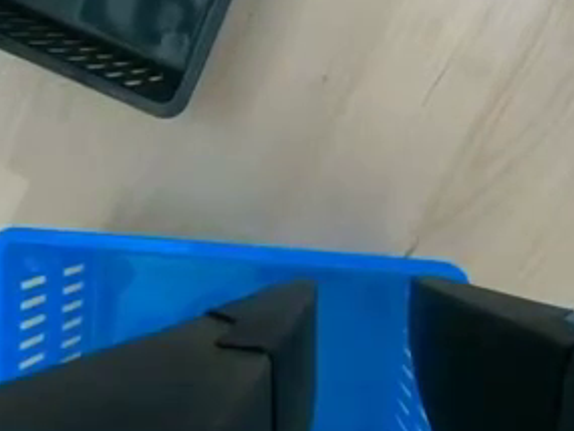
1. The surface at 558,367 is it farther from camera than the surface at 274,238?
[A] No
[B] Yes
[A]
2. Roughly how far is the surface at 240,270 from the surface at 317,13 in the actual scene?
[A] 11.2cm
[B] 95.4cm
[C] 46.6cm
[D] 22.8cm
[A]
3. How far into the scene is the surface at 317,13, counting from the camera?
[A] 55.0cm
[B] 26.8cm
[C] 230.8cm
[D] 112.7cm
[B]
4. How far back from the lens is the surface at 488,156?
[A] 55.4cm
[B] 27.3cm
[B]
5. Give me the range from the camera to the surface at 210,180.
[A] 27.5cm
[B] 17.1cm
[A]
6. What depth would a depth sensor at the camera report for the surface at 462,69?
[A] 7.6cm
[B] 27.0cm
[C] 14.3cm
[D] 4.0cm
[B]
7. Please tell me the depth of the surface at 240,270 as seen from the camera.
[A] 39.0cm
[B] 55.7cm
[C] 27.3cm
[C]
